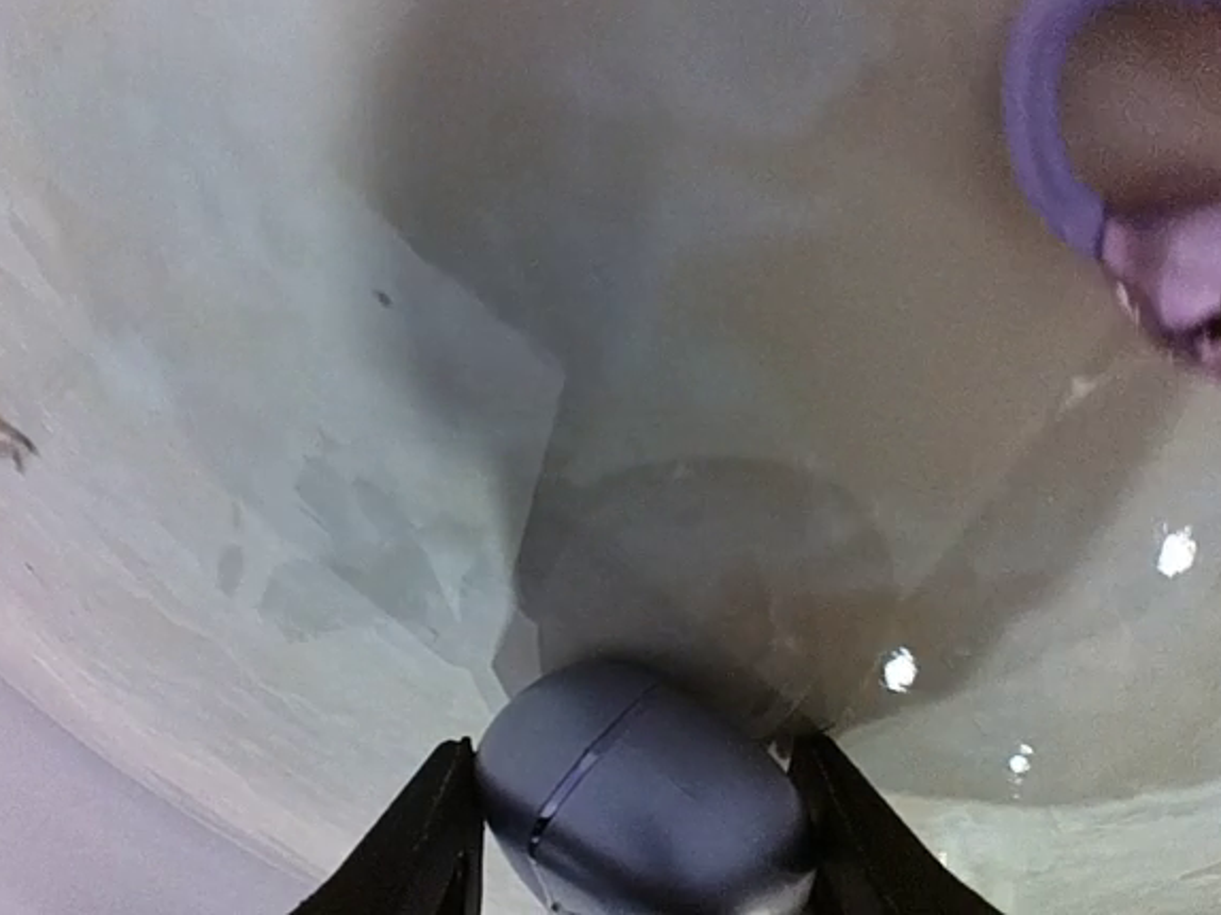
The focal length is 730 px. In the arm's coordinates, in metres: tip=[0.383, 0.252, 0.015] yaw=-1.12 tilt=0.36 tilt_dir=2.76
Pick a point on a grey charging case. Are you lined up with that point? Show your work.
Grey charging case: at (637, 779)
Going straight down, the gripper lands at: (651, 718)
Error right in the picture ~ 0.003 m
Error up in the picture ~ 0.020 m (as if seen from straight overhead; perspective puts the point's pixel below the landing spot)
Picture right, in the arm's axes = (cos(yaw), sin(yaw)) = (cos(-1.12), sin(-1.12)) = (0.436, -0.900)
Picture up, in the arm's axes = (-sin(yaw), cos(yaw)) = (0.900, 0.436)
Move = error right * picture right + error up * picture up = 0.003 * (0.436, -0.900) + 0.020 * (0.900, 0.436) = (0.019, 0.006) m
Target = tip + move = (0.383, 0.252) + (0.019, 0.006) = (0.402, 0.258) m
Distance to move = sqrt(0.019**2 + 0.006**2) = 0.01992 m
Lined up (within 0.02 m)? 0.01992 < 0.02, so yes
